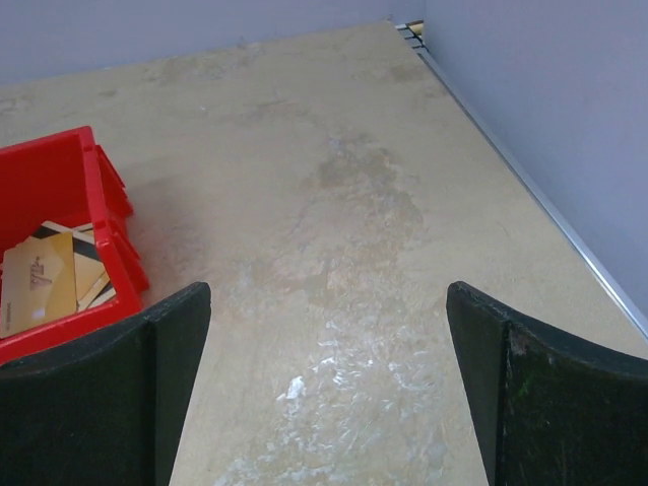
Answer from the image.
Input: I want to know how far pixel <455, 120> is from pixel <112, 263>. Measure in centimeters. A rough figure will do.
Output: Estimated: 37 cm.
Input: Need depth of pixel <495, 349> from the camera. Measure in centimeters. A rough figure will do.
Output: That's 11 cm.
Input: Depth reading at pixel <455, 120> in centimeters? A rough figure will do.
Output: The depth is 44 cm.
